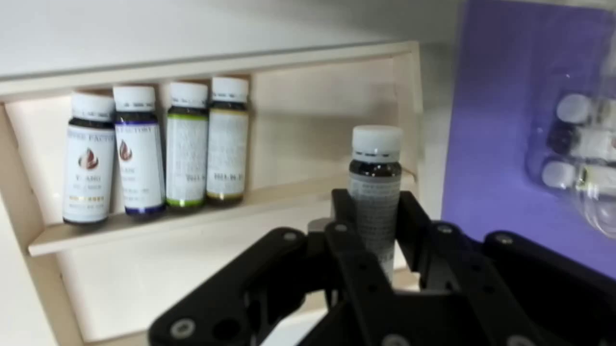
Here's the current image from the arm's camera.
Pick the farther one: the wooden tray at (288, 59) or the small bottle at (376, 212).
the wooden tray
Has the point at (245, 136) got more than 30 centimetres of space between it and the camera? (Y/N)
N
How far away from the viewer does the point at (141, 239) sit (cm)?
about 23.8 centimetres
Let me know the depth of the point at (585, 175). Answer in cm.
about 27.9 centimetres
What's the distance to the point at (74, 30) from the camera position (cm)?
about 20.6 centimetres
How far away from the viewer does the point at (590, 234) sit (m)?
about 0.325 metres
